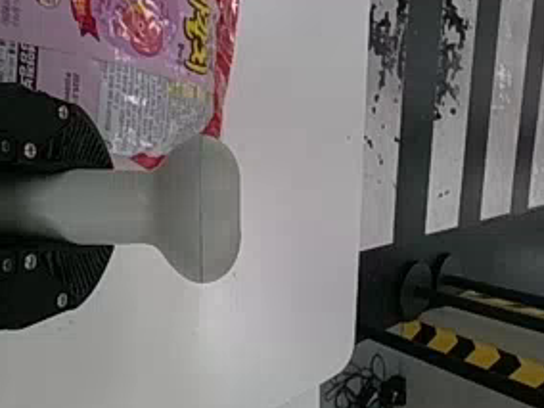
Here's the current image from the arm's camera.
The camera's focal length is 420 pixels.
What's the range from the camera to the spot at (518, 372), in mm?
1895 millimetres

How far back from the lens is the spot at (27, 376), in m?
0.299 metres

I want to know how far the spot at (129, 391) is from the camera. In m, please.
0.360 metres

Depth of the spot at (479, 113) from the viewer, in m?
2.635 metres

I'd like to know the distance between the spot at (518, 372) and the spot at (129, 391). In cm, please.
203.4 centimetres

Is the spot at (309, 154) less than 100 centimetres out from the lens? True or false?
true

